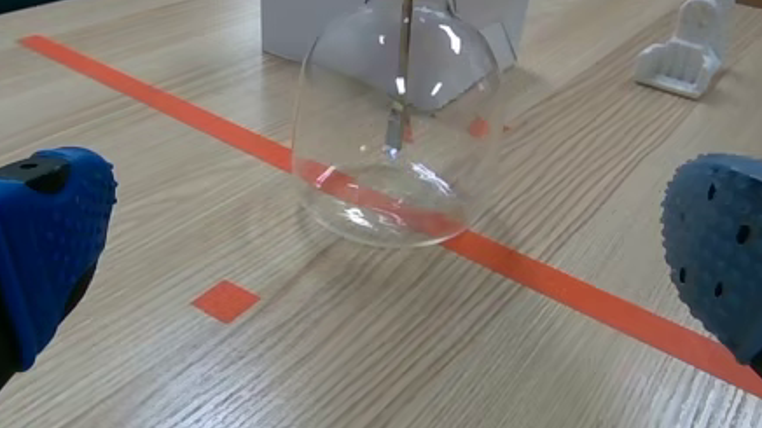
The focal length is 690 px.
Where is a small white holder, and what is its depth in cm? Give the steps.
Pixel: (684, 63)
Endpoints: (658, 88), (733, 3)
Apparent span = sqrt((733 - 658)**2 + (88 - 3)**2) = 113 px
Physical span ~ 7.3 cm
Distance from the camera = focal length * physical span / apparent span = 690 * 7.3 / 113 = 44.6 cm
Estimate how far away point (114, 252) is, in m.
0.29
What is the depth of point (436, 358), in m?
0.25
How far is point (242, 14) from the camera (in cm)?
57.9
